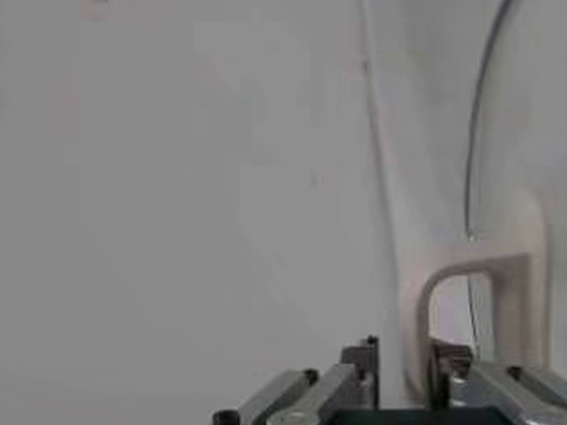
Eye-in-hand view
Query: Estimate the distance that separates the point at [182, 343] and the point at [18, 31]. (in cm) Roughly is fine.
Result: 33
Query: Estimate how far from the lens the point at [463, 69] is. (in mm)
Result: 321
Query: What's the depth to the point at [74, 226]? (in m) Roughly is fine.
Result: 0.60
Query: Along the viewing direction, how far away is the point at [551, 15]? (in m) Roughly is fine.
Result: 0.22
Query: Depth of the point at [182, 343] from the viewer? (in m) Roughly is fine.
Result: 0.62
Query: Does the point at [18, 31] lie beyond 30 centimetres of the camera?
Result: yes
